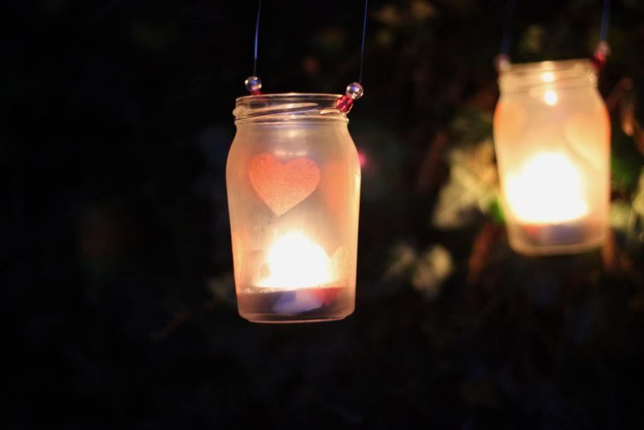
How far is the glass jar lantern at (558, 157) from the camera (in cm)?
114.0
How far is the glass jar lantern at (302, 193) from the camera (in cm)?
99.5
